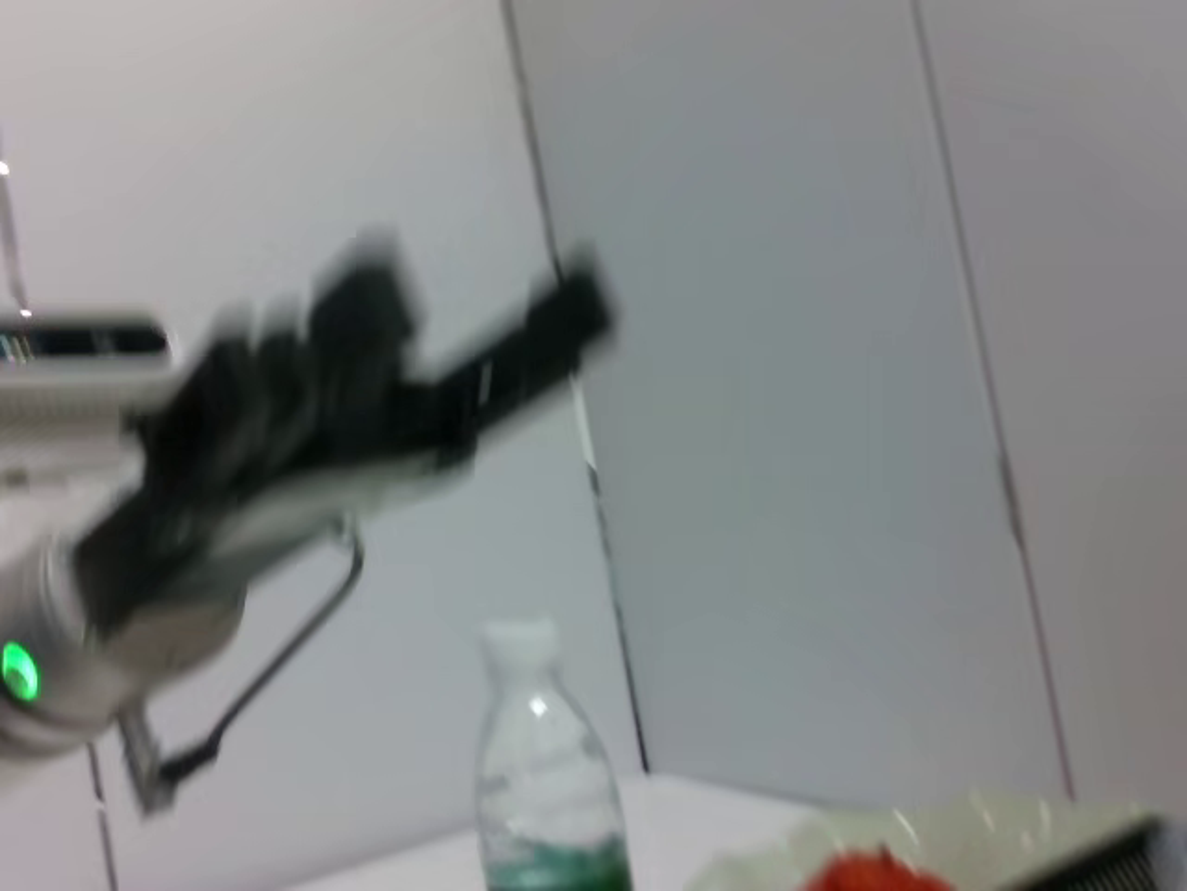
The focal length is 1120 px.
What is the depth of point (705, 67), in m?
0.767
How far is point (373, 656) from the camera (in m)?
0.842
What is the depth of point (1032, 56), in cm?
56.6
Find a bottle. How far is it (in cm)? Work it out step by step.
Pixel: (540, 782)
Edge pixels: (477, 765), (606, 752)
Size in pixels = √((606 − 477)² + (765 − 752)²) = 130 px
Physical size ≈ 5.3 cm
Depth = focal length × physical size ÷ size in pixels = 1120 × 5.3 ÷ 130 = 45.7 cm
